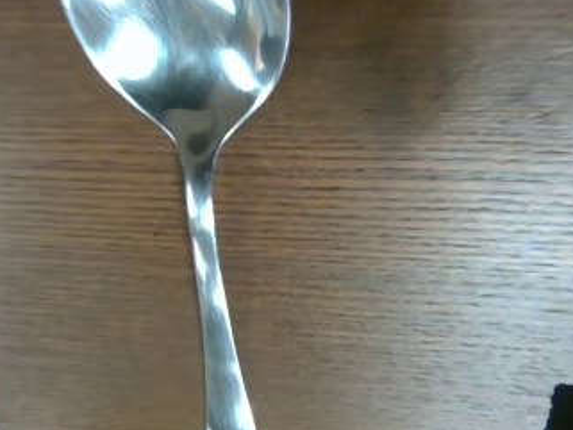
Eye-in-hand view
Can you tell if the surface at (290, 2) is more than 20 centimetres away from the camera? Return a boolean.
False

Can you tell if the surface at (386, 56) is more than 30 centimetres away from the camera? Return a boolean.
False

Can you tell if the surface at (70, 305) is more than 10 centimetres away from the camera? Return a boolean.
True

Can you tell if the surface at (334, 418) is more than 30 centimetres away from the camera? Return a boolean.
False

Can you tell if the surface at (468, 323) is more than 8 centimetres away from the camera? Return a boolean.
True

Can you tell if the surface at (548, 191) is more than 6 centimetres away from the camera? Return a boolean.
True

